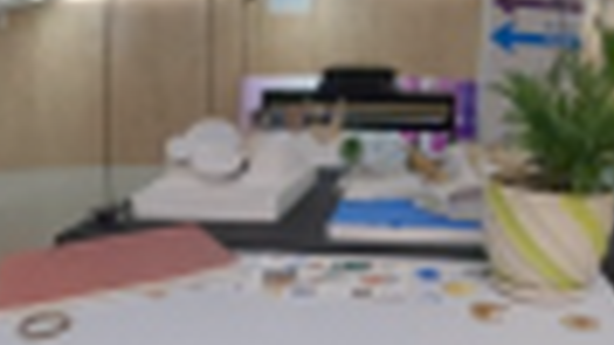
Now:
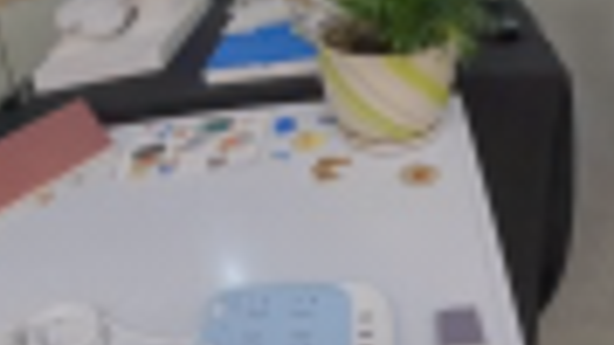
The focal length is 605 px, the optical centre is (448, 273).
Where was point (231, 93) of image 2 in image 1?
[358, 246]
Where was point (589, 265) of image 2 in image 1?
out of view
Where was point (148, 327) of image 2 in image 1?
out of view
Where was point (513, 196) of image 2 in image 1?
out of view
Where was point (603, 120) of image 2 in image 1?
out of view
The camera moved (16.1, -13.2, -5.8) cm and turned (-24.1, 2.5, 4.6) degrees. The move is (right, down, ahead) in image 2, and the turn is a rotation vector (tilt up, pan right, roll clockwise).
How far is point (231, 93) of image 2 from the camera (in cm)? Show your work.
Same point in image 1: (358, 246)
Lens distortion: too large to triangulate
Depth by eye ≈ 99.1 cm
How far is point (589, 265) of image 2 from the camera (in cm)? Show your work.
Same point in image 1: out of view, so can't triangulate
Depth by eye ≈ 182.9 cm
